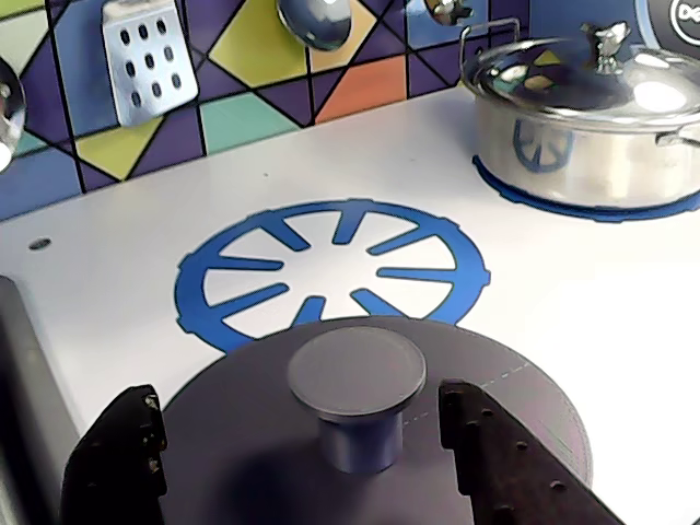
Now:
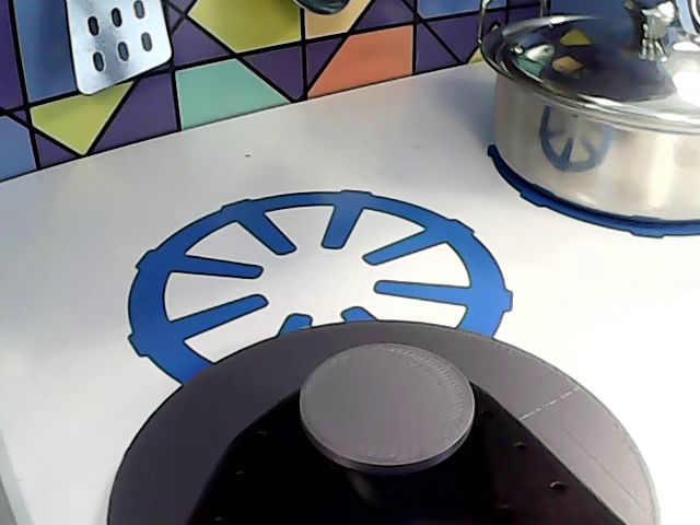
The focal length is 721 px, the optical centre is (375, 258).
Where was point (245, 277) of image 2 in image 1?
[269, 269]
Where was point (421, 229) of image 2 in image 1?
[415, 225]
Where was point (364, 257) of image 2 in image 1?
[368, 250]
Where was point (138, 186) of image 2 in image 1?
[173, 203]
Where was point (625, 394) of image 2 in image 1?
[580, 342]
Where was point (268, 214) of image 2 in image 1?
[286, 220]
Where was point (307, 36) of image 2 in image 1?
[312, 70]
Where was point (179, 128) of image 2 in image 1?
[205, 153]
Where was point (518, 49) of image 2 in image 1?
[495, 72]
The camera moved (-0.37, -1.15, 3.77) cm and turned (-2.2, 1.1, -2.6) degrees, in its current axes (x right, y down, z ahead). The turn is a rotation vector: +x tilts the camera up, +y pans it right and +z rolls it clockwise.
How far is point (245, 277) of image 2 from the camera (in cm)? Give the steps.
In image 1: (269, 269)
Lens distortion: small
Without the rotation = (269, 269) rotated by (2.2, -1.1, 2.6) degrees = (255, 236)
Parallax in y = 236 - 277 = -41 px
Pixels from centre = 236 - 258 = -22 px
Depth = (focal length * move down - pixels from centre * move ahead) / parallax = (721 * (-1.15) - (-22) * 3.77) / (-41) = (-829.15 - (-82.94)) / (-41) = -746.21 / (-41) = 18.2 cm
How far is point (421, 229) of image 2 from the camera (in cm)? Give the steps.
In image 1: (415, 225)
Lens distortion: small
Without the rotation = (415, 225) rotated by (2.2, -1.1, 2.6) degrees = (403, 199)
Parallax in y = 199 - 229 = -30 px
Pixels from centre = 199 - 258 = -59 px
Depth = (focal length * move down - pixels from centre * move ahead) / parallax = (721 * (-1.15) - (-59) * 3.77) / (-30) = (-829.15 - (-222.43)) / (-30) = -606.72 / (-30) = 20.2 cm
